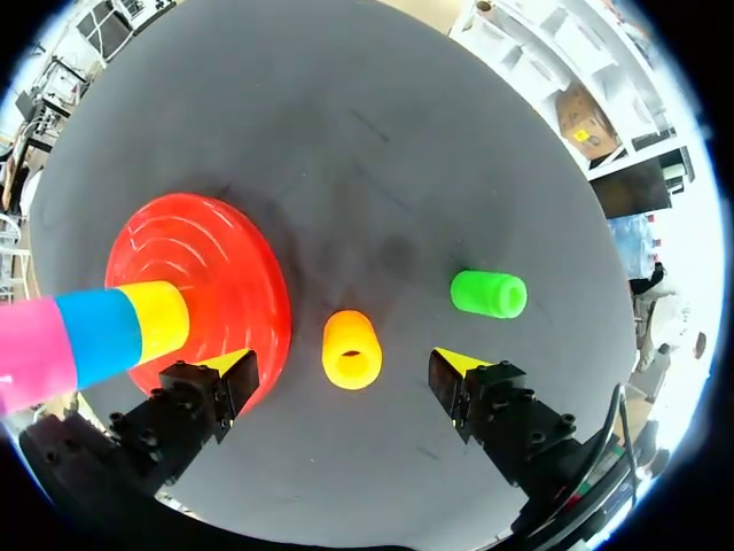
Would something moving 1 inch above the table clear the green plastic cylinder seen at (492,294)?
No.
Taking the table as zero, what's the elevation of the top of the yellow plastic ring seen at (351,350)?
About 2.1 inches.
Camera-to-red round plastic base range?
About 5.0 inches.
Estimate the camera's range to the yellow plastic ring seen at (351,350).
About 4.2 inches.
